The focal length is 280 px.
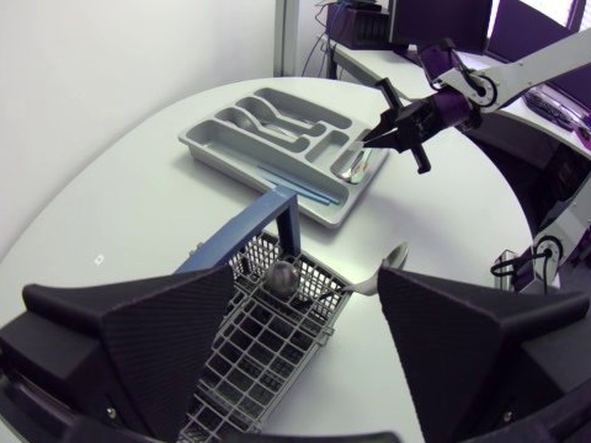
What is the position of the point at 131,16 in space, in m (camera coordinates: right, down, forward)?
(-0.413, -0.485, 0.453)

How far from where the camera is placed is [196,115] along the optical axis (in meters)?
0.66

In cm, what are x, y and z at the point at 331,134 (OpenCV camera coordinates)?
(7.4, -17.7, 54.8)

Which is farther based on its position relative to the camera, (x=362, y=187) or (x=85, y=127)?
(x=85, y=127)

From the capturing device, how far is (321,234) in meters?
0.44

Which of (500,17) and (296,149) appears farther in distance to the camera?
(500,17)

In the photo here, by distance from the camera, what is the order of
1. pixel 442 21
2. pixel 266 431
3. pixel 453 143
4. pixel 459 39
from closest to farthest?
pixel 266 431
pixel 453 143
pixel 442 21
pixel 459 39

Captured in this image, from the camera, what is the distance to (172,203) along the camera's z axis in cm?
46.8

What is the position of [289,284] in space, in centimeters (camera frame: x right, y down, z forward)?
(-0.5, 5.5, 23.7)

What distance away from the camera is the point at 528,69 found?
9.45 inches

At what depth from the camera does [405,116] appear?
1.064 ft

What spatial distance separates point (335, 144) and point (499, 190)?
0.40 meters

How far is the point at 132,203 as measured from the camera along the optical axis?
464mm

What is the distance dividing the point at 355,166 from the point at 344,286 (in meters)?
0.34

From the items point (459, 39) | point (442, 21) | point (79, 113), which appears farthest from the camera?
point (459, 39)

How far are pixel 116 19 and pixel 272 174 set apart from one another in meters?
0.55

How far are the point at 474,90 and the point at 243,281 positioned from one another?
369 millimetres

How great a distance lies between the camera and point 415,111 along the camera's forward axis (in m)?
0.33

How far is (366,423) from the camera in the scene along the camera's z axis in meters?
0.26

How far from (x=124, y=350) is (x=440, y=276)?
1.419 feet

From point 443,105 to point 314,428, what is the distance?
17.55 inches

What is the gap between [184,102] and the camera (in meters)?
0.71
